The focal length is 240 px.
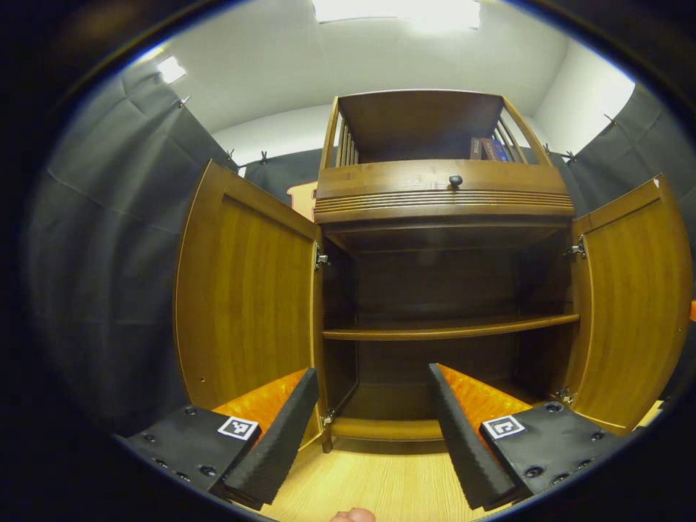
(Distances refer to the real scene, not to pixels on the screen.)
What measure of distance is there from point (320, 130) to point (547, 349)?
8.242ft

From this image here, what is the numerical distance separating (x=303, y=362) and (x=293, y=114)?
2.77 meters

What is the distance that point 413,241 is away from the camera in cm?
59.8

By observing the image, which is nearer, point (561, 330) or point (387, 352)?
point (561, 330)

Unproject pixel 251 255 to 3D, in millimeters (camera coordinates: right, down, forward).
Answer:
(-126, -8, 287)

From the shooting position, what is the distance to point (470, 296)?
2.225ft

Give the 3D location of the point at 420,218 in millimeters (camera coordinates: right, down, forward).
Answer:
(138, -94, 425)

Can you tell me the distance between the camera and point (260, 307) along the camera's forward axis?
0.29 metres

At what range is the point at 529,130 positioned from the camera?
0.40m

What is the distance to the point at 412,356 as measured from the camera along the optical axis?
2.331ft

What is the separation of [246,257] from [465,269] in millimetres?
665

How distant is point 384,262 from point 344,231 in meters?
0.34

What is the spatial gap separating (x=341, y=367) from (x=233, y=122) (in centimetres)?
339.4

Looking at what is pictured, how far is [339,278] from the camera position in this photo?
61.4 cm

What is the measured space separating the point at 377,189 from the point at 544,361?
0.67m

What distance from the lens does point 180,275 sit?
0.593 ft

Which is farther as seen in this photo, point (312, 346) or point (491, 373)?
point (491, 373)

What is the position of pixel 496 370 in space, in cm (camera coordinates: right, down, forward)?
(51.4, 44.1, 60.6)

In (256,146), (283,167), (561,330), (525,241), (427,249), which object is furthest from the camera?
(256,146)

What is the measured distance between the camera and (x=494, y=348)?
24.80 inches

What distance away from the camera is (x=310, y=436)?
0.35 metres

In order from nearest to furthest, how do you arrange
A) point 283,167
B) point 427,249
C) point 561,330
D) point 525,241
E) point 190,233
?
point 190,233
point 561,330
point 525,241
point 427,249
point 283,167

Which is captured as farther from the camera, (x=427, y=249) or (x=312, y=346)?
(x=427, y=249)
